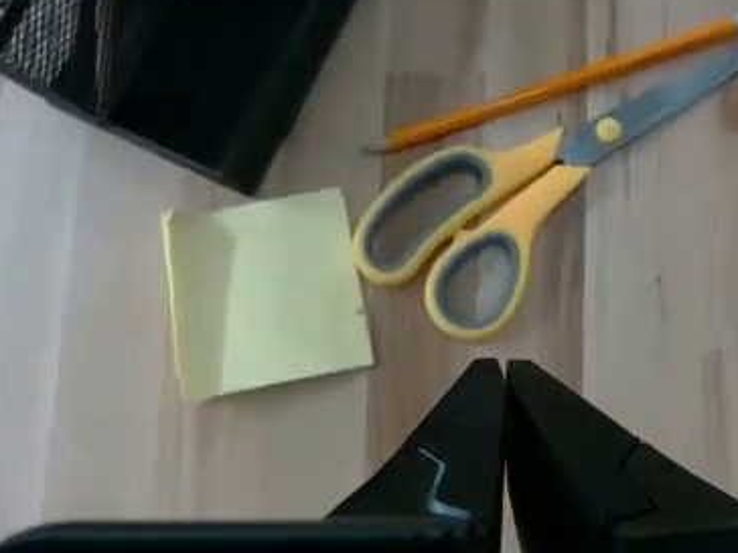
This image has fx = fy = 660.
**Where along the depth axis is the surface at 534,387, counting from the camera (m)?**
Around 0.090 m.

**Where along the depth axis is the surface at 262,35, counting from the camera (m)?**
Around 0.271 m.

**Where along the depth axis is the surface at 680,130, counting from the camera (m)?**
Around 0.262 m.

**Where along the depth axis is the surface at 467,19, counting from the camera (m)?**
Around 0.286 m.

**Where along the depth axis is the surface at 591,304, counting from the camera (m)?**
Around 0.260 m.

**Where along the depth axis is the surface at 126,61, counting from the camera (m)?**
Around 0.268 m.

